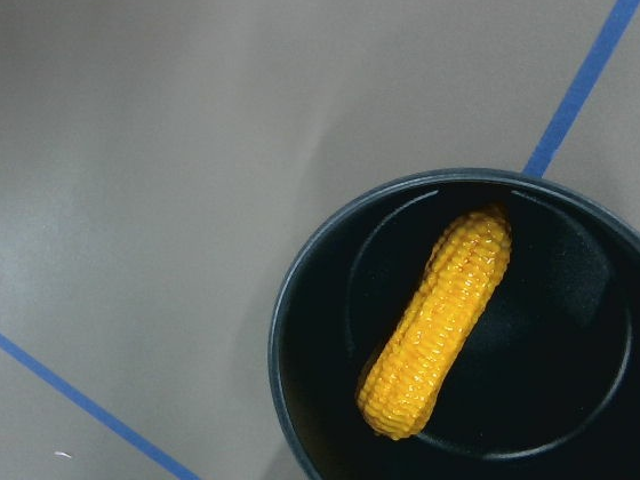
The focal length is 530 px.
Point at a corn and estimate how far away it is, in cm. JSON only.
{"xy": [470, 256], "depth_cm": 24.9}
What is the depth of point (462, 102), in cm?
28.1
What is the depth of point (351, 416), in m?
0.28
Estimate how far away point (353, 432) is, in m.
0.27
